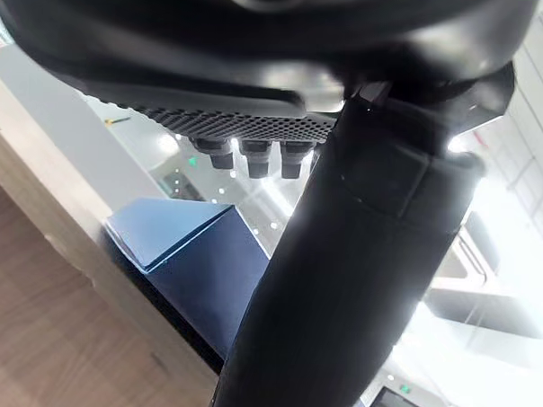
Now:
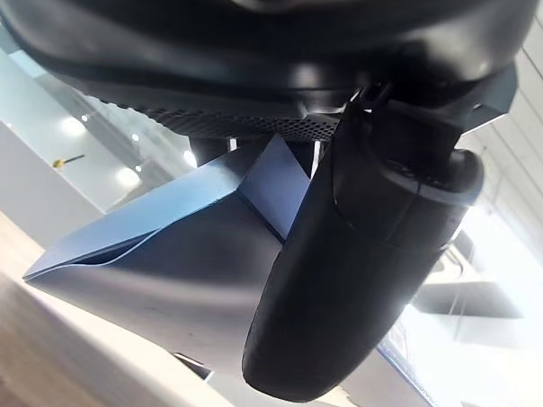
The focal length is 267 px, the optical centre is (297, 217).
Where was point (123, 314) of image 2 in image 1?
hidden
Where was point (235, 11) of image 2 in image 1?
on the gripper
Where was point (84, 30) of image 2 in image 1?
on the gripper
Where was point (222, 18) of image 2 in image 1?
on the gripper
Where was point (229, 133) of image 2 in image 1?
on the gripper
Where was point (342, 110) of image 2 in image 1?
on the gripper
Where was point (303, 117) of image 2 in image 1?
on the gripper
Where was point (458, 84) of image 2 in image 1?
on the gripper
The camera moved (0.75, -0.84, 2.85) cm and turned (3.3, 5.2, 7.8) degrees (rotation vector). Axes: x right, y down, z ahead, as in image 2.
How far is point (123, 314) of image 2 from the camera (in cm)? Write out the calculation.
In image 1: hidden, so can't triangulate
Depth ≈ 16.3 cm
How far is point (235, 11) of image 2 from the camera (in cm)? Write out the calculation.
In image 1: it moves with the camera, so can't triangulate
Depth ≈ 3.6 cm
